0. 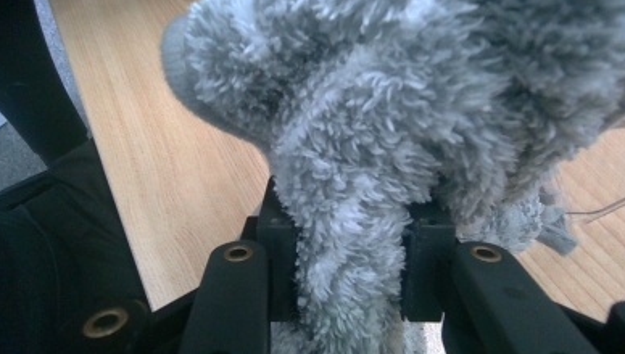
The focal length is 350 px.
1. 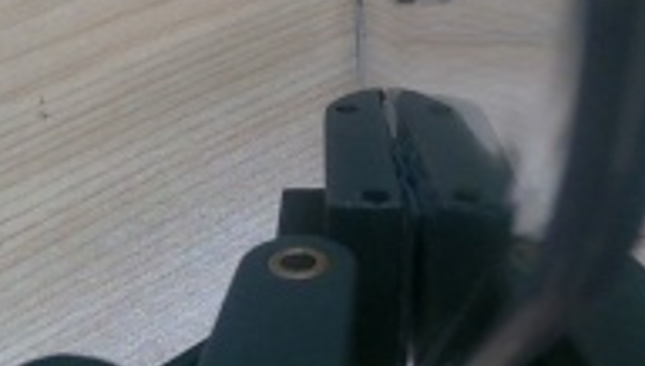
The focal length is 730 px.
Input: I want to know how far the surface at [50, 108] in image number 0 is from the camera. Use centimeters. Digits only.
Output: 37.6
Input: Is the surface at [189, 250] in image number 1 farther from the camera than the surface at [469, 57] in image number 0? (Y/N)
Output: Y
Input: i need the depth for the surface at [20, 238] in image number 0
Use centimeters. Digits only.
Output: 25.4
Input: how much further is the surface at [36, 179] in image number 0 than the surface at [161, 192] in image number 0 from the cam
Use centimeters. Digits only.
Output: 15.6
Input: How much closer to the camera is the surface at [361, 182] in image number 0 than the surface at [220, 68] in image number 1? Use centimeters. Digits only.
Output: 10.9
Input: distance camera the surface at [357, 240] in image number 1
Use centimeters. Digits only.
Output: 8.5
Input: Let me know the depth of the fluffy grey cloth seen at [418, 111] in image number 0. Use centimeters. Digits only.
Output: 6.7
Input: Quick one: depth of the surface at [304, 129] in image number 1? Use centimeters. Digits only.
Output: 17.3
